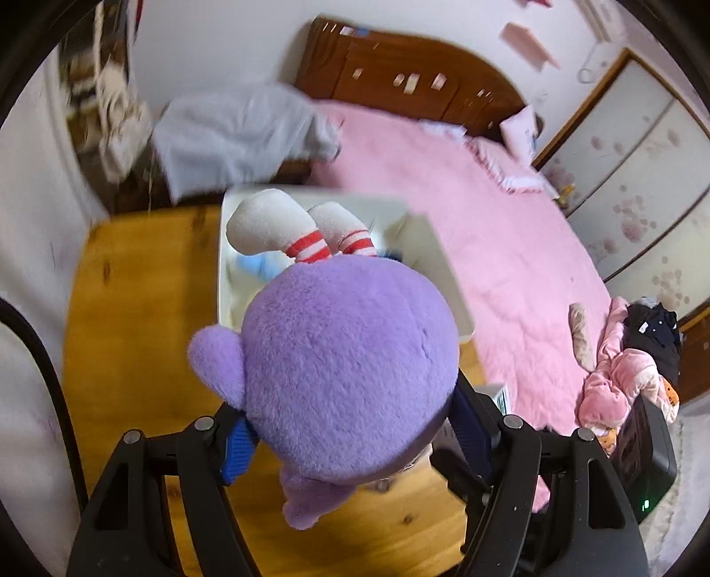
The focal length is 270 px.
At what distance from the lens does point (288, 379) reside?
0.078 m

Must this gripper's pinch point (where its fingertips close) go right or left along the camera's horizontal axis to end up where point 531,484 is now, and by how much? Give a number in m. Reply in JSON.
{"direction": "right", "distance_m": 0.044}

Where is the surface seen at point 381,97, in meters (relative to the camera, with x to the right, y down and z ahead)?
(0.112, -0.764, 0.842)

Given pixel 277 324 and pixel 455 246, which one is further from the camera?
pixel 455 246

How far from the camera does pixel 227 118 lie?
0.515 meters

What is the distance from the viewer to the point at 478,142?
3.259 feet

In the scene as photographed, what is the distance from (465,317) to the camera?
0.325 meters

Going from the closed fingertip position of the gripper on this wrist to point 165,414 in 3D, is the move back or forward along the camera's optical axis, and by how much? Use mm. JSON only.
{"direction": "forward", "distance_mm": 100}

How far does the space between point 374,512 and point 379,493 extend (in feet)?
0.087

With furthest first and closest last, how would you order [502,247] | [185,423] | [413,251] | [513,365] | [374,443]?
[502,247] > [513,365] > [413,251] > [185,423] > [374,443]

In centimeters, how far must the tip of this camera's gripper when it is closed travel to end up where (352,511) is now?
24.9

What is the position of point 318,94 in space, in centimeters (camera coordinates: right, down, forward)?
(-12.0, -70.6, 76.2)

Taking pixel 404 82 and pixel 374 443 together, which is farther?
pixel 404 82

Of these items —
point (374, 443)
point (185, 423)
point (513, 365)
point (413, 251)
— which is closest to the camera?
point (374, 443)

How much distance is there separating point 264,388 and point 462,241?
65.8 centimetres

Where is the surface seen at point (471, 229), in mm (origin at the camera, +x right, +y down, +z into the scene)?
(321, -181, 677)

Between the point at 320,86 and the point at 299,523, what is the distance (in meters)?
1.049

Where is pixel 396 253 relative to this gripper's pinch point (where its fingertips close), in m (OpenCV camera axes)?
(0.067, -0.101, 0.283)

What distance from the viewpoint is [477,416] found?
0.248ft

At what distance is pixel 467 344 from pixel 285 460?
1.262 ft

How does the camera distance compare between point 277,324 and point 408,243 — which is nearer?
point 277,324

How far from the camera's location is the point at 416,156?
77.1 cm

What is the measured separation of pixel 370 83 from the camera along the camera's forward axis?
776mm

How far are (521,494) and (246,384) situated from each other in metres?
0.086

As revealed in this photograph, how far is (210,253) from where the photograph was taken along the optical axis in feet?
1.089

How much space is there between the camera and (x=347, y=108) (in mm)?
806

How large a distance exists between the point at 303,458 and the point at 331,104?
1.022m
